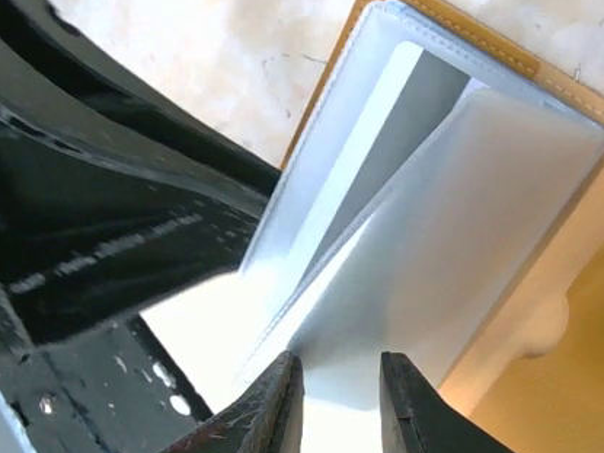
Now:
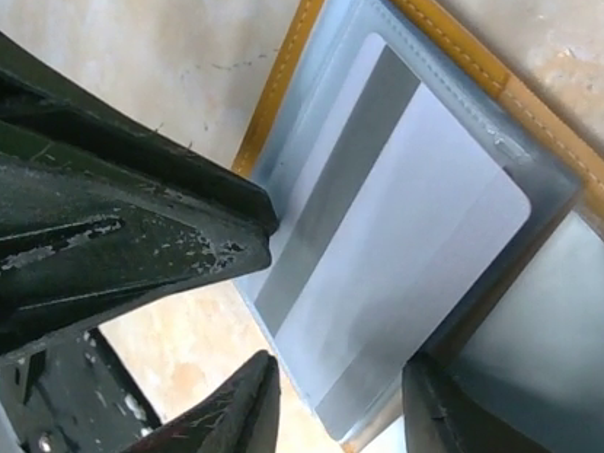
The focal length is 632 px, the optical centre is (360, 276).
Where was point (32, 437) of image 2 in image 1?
[27, 397]
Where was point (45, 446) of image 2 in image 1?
[47, 408]
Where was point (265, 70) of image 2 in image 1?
hidden
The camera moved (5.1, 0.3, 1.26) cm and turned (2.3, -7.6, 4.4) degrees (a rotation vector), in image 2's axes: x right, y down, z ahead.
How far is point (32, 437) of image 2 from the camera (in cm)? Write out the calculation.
Match in image 1: (27, 397)
Lens distortion: small
With the camera's turn undone = (27, 397) rotated by (-2.3, 7.6, -4.4) degrees = (136, 437)
Parallax in x = 136 − 32 = 104 px
Pixels from centre = 136 − 360 = -224 px
Depth = (focal length × move right − pixels from centre × move ahead) / parallax = (632 × 5.1 − (-224) × 1.26) / 104 = (3223.2 − (-282.24)) / 104 = 3505.44 / 104 = 33.7 cm
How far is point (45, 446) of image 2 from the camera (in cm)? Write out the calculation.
Match in image 1: (47, 408)
Lens distortion: small
With the camera's turn undone = (47, 408) rotated by (-2.3, 7.6, -4.4) degrees = (154, 447)
Parallax in x = 154 − 45 = 109 px
Pixels from centre = 154 − 360 = -206 px
Depth = (focal length × move right − pixels from centre × move ahead) / parallax = (632 × 5.1 − (-206) × 1.26) / 109 = (3223.2 − (-259.56)) / 109 = 3482.76 / 109 = 32.0 cm
